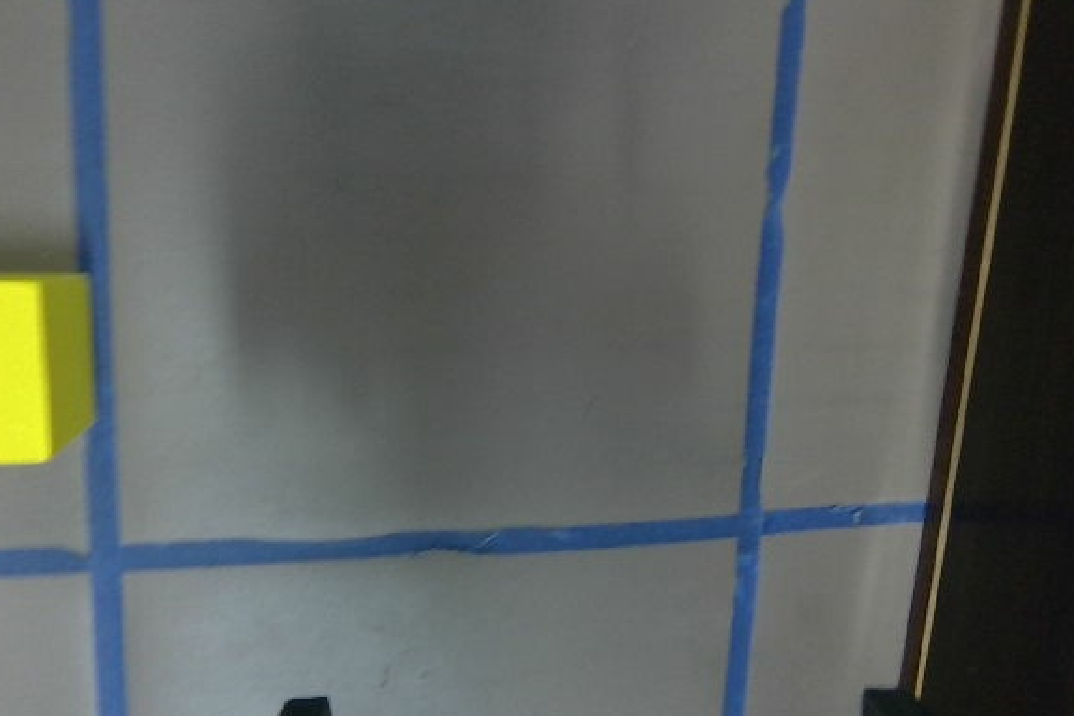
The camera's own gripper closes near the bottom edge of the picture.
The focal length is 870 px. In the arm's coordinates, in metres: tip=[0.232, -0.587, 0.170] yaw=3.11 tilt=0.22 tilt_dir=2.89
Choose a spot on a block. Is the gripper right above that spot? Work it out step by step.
Block: pixel (4, 337)
Spot straight below the gripper: (465, 488)
Gap right in the picture ≈ -0.130 m
Gap up in the picture ≈ 0.066 m
Picture right, in the arm's axes = (cos(yaw), sin(yaw)) = (cos(3.11), sin(3.11)) = (-1.000, 0.032)
Picture up, in the arm's axes = (-sin(yaw), cos(yaw)) = (-0.032, -1.000)
Move = gap right · picture right + gap up · picture up = -0.130 · (-1.000, 0.032) + 0.066 · (-0.032, -1.000) = (0.128, -0.070) m
New position = tip + move = (0.232, -0.587) + (0.128, -0.070) = (0.360, -0.657) m
Length of the move = √(0.128² + (-0.070)²) = 0.146 m
Lined up (within 0.02 m)? 0.146 ≥ 0.02, so no
